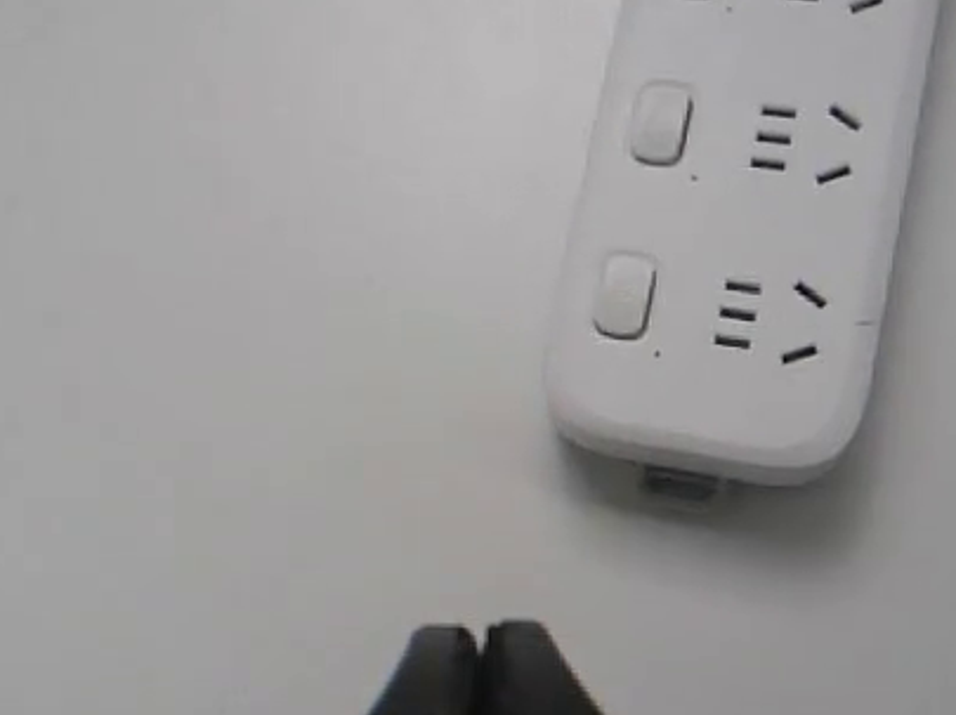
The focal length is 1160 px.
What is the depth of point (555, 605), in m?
0.276
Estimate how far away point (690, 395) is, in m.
0.253
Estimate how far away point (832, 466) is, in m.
0.249
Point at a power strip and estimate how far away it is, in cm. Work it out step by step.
Location: (725, 274)
Opposite edges: (589, 161), (898, 217)
Size in pixels = sqrt((898 - 589)^2 + (217 - 161)^2) = 314 px
Physical size ≈ 6.9 cm
Depth = focal length * physical size / size in pixels = 1160 * 6.9 / 314 = 25.5 cm
